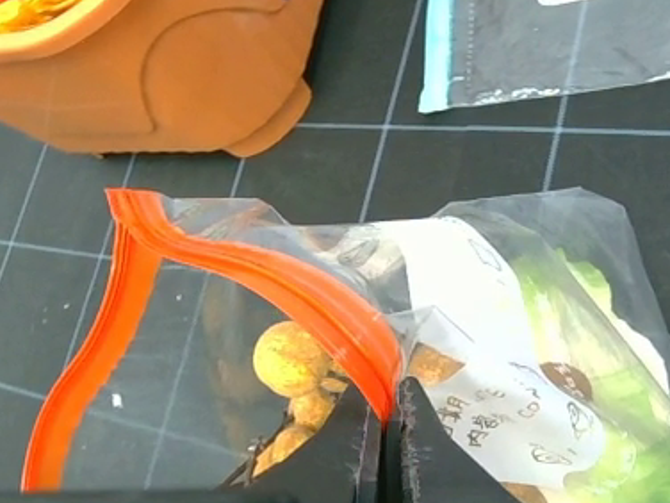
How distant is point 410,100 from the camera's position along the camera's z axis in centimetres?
44.0

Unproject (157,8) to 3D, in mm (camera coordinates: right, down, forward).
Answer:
(-84, -116, 354)

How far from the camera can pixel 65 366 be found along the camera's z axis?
1.665ft

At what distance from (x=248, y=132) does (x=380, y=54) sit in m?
0.100

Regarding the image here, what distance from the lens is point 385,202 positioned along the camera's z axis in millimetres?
424

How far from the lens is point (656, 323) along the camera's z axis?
322mm

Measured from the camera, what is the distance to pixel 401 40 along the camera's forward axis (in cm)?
45.9

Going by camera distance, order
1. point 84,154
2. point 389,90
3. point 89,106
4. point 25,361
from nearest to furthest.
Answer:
point 89,106 < point 389,90 < point 25,361 < point 84,154

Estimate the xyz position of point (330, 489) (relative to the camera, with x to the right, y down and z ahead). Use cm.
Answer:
(-0.1, 2.9, 8.4)

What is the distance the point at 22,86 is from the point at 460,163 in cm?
24.8

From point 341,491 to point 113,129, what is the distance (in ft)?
1.334

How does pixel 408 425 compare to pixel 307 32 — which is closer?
pixel 408 425

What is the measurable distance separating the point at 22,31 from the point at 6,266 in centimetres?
27.8

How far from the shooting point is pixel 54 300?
53.6 centimetres

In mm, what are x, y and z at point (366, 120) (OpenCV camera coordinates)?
(21, -82, 451)

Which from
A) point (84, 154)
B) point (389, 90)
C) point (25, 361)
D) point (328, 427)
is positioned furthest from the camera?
point (84, 154)

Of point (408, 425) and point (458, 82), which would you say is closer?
point (408, 425)

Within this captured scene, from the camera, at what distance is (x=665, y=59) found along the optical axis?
1.205ft

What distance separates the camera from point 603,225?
34.9 cm

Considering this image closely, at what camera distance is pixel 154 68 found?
0.384m

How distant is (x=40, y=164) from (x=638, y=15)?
1.520 ft

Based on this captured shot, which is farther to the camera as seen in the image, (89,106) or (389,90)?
(389,90)

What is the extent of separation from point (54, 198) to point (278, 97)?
232mm
